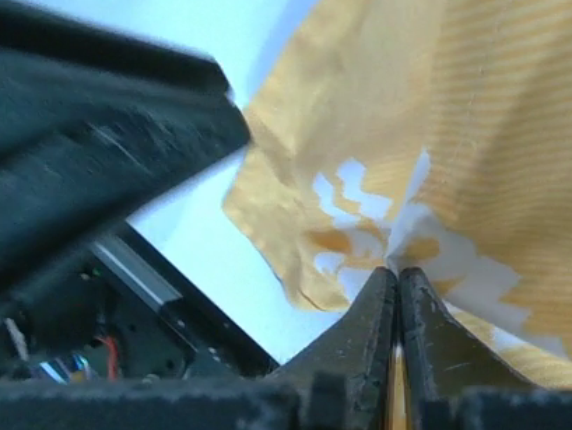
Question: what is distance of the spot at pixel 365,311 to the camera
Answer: I'd estimate 11.0cm.

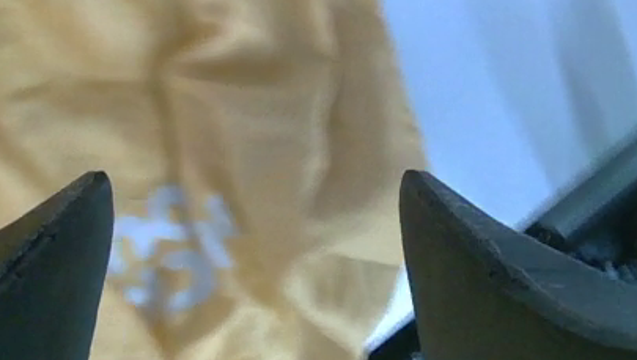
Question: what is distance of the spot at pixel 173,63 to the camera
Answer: I'd estimate 27.6cm.

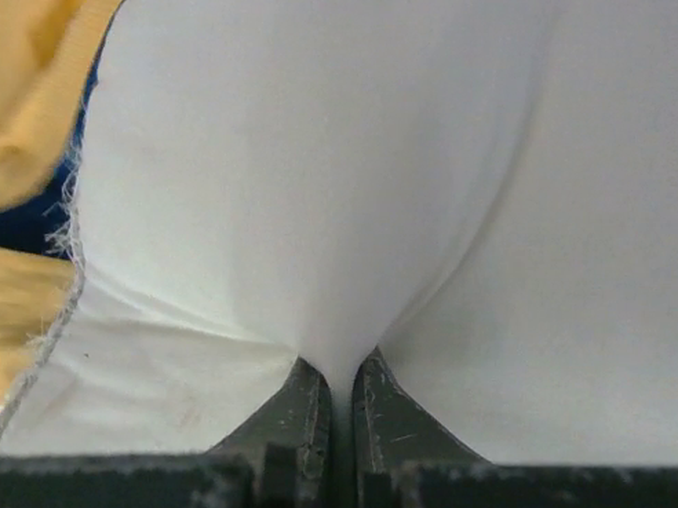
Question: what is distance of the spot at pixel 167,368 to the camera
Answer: I'd estimate 16.8cm.

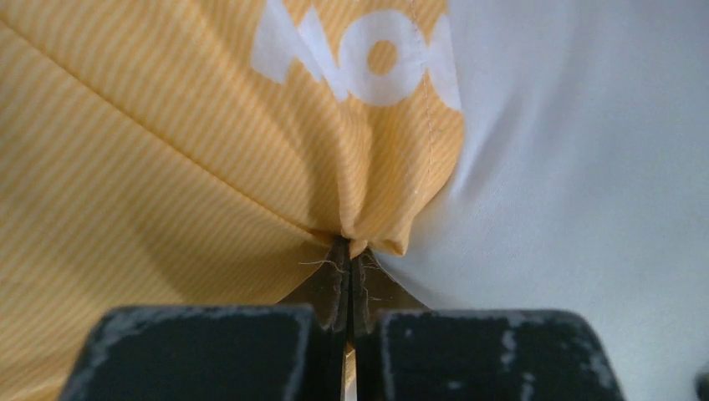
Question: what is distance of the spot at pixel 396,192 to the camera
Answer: I'd estimate 13.5cm.

